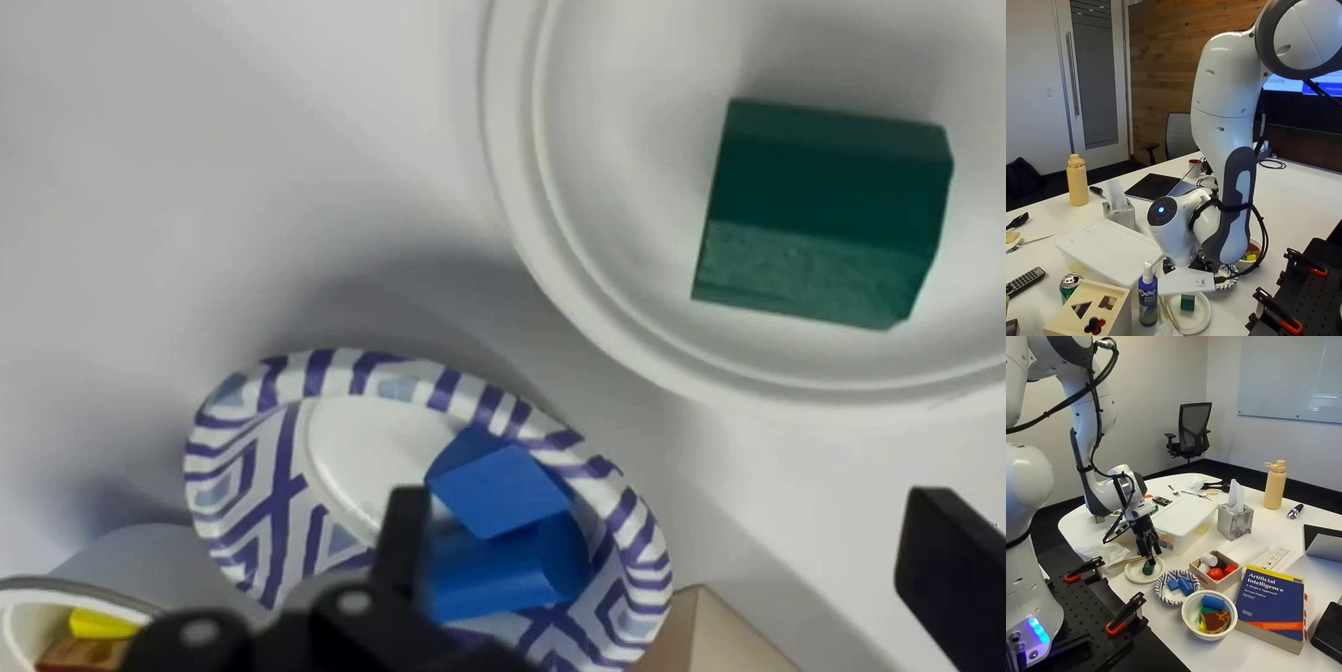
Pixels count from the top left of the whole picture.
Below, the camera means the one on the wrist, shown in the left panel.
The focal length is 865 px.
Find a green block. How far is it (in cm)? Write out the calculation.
Position in the image: (818, 216)
Edges: (710, 194), (940, 234)
Span in the image = sqrt((940 - 710)^2 + (234 - 194)^2) = 233 px
Actual span ≈ 4.2 cm
Depth = focal length * actual span / span in the image = 865 * 4.2 / 233 = 15.6 cm
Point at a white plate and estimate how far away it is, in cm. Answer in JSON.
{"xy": [606, 194], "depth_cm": 19.6}
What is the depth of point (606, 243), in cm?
20.2
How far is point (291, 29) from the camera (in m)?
0.20
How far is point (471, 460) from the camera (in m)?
0.25
